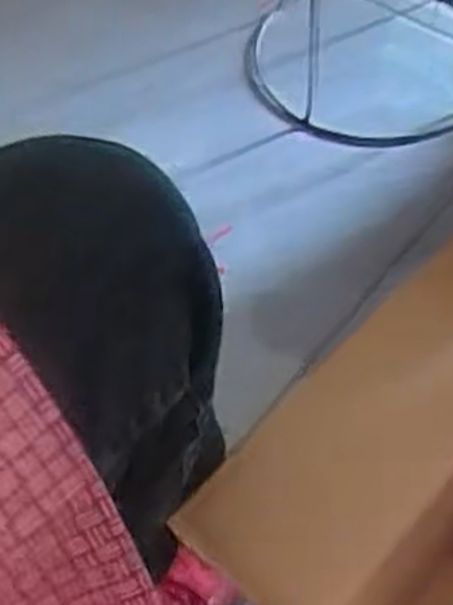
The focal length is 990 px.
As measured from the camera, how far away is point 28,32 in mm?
1254

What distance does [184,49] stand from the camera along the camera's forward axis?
115.3 centimetres

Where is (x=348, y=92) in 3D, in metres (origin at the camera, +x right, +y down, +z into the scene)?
(0.137, -0.234, 1.097)

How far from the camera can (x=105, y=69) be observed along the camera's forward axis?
120.9 centimetres

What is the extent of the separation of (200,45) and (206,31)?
1.06 inches

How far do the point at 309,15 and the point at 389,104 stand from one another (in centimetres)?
16.7

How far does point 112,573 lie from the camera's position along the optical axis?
0.43 metres

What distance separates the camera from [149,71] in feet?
3.79

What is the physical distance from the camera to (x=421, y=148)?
104.3 cm

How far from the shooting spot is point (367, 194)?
1.03 m

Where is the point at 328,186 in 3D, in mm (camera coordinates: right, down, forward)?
(108, -122, 1033)

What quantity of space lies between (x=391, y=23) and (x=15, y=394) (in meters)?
0.93

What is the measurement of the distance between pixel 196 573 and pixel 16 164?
34.2 cm

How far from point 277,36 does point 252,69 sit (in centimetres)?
4.7

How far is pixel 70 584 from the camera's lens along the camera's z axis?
1.406 ft

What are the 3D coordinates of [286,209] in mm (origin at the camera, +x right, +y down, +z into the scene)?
(64, -98, 1035)

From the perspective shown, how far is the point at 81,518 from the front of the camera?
41.5 cm
